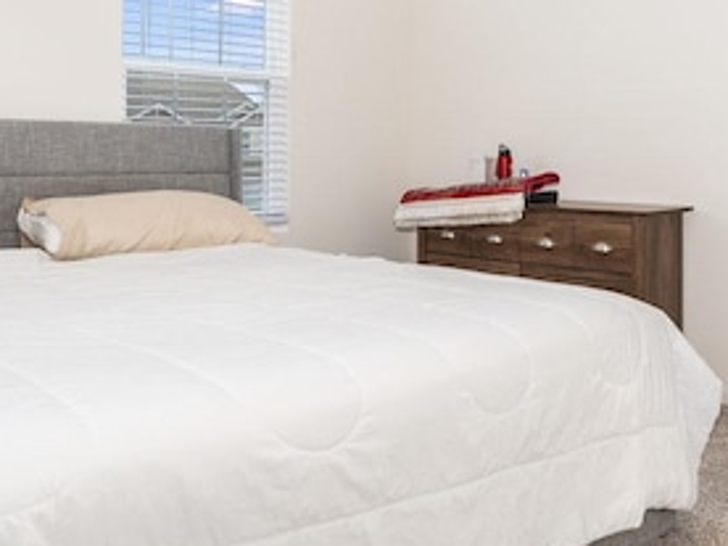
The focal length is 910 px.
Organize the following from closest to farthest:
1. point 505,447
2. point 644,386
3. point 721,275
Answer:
point 505,447 < point 644,386 < point 721,275

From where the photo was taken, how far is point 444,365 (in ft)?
5.74

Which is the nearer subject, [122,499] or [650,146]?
[122,499]

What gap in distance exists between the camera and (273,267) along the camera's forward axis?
275 cm

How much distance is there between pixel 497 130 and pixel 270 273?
7.73 feet

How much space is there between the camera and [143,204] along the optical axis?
3170mm

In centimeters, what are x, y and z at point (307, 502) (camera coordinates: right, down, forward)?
(-9, 34, 144)

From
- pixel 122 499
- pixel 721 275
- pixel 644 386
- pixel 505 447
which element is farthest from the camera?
pixel 721 275

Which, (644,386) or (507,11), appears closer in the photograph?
(644,386)

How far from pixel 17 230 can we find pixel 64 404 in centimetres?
209

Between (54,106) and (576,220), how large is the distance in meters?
2.19

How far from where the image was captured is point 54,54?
3379 mm

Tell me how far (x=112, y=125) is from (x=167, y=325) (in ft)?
6.05

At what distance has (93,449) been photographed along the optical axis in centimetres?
120

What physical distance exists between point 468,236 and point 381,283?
1.89 m

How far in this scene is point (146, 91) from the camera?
385cm

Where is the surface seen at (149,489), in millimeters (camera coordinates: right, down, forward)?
(-289, 284, 1230)

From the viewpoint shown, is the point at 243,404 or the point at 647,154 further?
the point at 647,154

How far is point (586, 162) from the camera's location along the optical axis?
14.4 ft

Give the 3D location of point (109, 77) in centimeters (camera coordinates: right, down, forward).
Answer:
(-105, -80, 359)

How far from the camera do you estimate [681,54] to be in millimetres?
4067

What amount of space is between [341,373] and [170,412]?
0.36m

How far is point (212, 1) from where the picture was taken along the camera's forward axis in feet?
13.3
